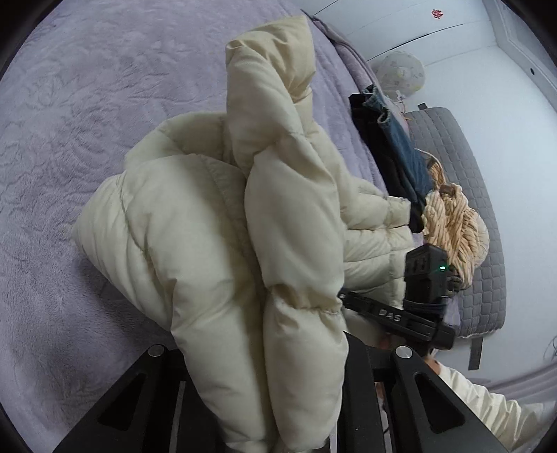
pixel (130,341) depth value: 8.8 cm
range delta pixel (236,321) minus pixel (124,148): -5.3 cm
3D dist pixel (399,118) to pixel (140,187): 149.3 cm
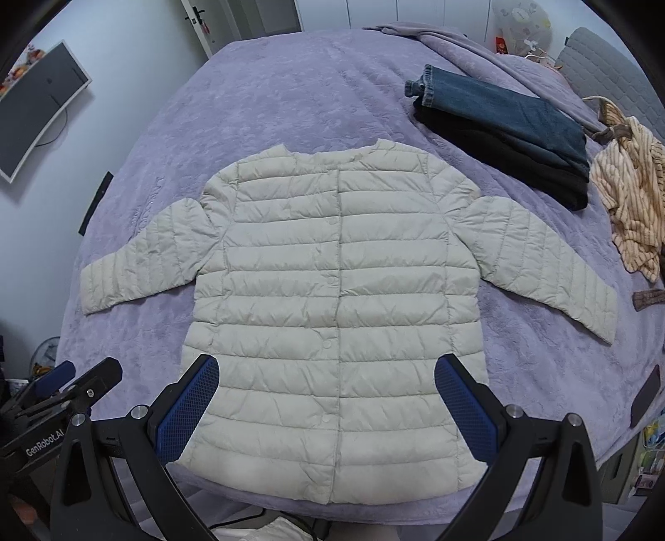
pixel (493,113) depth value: 34.8 cm
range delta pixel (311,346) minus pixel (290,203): -8.4 cm
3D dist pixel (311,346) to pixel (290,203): 22.0 cm
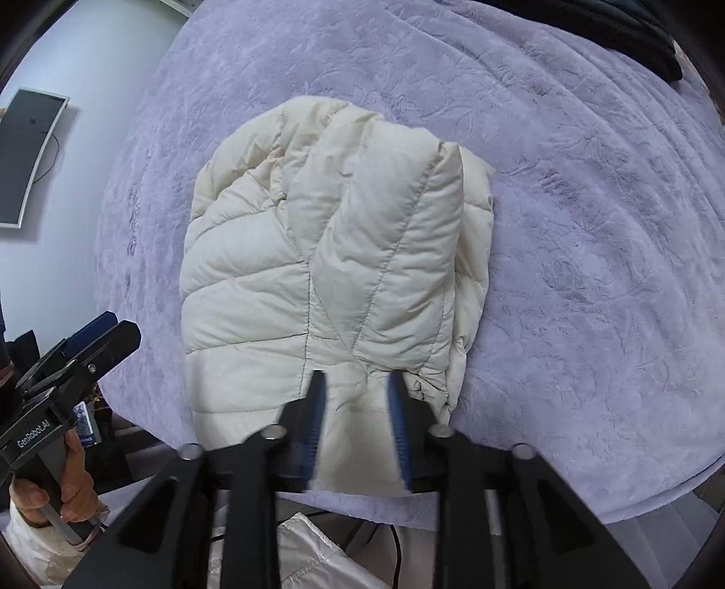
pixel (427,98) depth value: 17.4 cm
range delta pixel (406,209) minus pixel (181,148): -18.2 cm
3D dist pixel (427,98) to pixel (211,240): 20.3 cm
